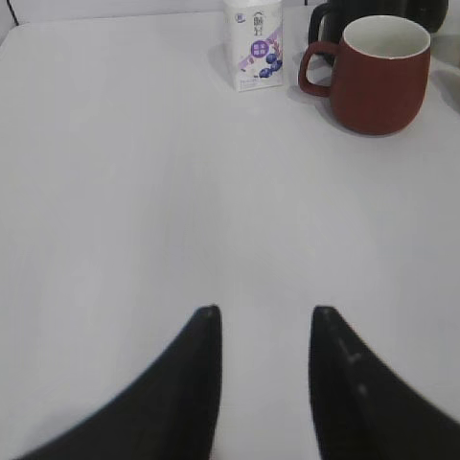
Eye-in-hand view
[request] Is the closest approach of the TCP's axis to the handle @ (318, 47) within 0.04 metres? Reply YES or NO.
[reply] NO
